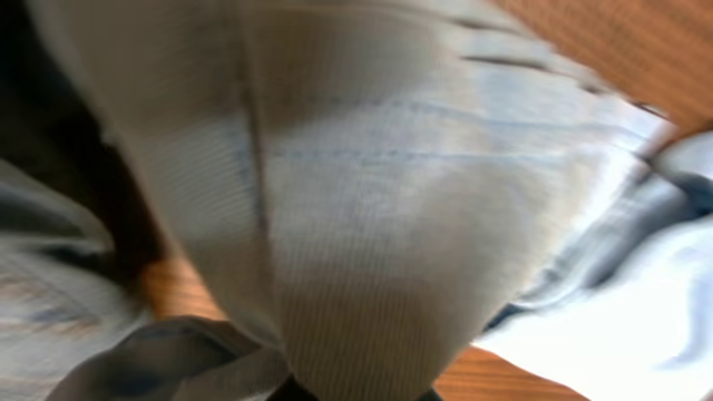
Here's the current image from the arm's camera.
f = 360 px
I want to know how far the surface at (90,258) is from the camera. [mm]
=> 130 millimetres
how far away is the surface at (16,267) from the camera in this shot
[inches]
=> 4.5 inches
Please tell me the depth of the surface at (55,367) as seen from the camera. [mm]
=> 149 millimetres
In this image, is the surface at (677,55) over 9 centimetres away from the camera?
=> yes
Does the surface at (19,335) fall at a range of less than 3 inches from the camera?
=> no
